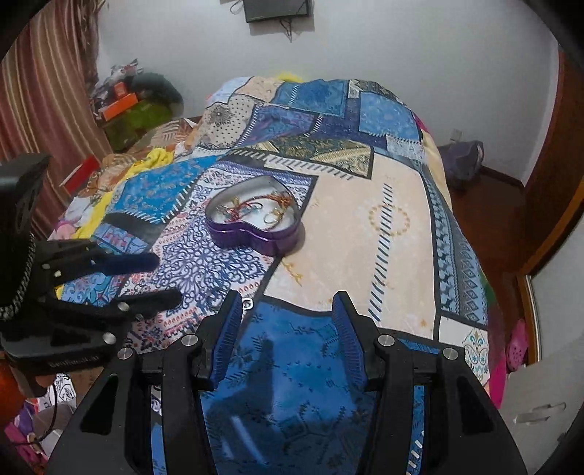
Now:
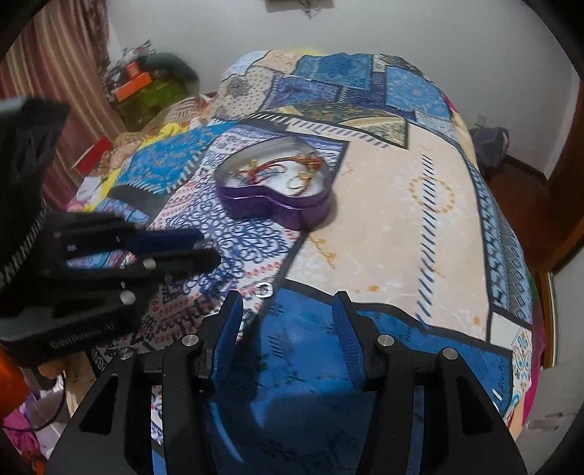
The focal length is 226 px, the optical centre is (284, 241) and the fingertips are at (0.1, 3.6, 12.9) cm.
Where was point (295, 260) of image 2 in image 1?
[271, 280]
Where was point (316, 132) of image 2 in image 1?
[290, 168]
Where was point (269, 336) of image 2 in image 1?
[252, 338]
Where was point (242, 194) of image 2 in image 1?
[227, 228]
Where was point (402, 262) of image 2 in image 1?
[357, 279]
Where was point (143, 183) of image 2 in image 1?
[139, 213]
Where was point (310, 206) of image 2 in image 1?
[282, 237]
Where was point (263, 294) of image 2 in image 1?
[246, 307]
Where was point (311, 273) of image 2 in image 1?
[283, 290]
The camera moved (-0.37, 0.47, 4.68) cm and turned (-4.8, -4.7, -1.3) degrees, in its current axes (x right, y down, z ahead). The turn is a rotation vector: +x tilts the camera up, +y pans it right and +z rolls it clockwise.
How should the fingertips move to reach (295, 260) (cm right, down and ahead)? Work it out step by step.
Match in image 1: (271, 280)
Lens distortion: small
Corrected for the turn = (271, 280) rotated by (4.8, 4.7, 1.3) degrees = (289, 261)
Disparity in x = 289 - 295 = -6 px, too small to triangulate
Depth by eye ≈ 15.9 cm
Right of the camera = (x - centre x) · depth / focal length = (295 - 284) · 15.9 / 226 = 0.8 cm
Down from the camera = (y - centre y) · depth / focal length = (260 - 241) · 15.9 / 226 = 1.3 cm
Offset = (right, down, depth) - fingertips = (0.8, 1.3, 15.9) - (0.1, 3.6, 12.9) = (0.7, -2.3, 3.0) cm
Is that point where the fingertips would close? no
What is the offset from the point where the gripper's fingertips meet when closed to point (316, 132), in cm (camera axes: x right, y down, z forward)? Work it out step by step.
Match in image 1: (290, 168)
Lens distortion: too large to triangulate
Depth by eye ≈ 26.2 cm
Right of the camera ≈ 4.1 cm
Down from the camera ≈ -13.9 cm
Offset = (right, down, depth) - fingertips = (4.1, -13.9, 26.2) - (0.1, 3.6, 12.9) = (4.0, -17.5, 13.3) cm
Is that point where the fingertips would close? no
